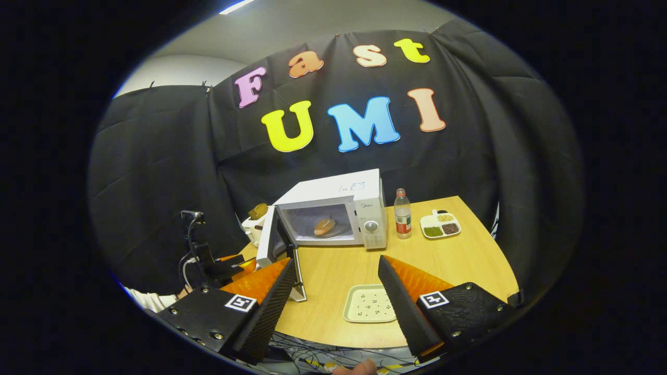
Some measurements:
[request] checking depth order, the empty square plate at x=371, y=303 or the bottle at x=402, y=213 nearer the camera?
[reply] the empty square plate
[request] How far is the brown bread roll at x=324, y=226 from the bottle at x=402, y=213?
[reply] 346 mm
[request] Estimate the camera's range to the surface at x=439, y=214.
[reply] 611 mm
